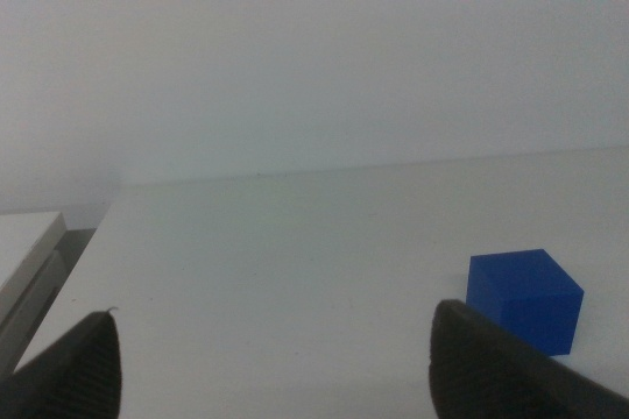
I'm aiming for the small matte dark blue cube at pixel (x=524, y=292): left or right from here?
Right
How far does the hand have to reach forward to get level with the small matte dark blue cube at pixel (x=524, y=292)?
7.0 in
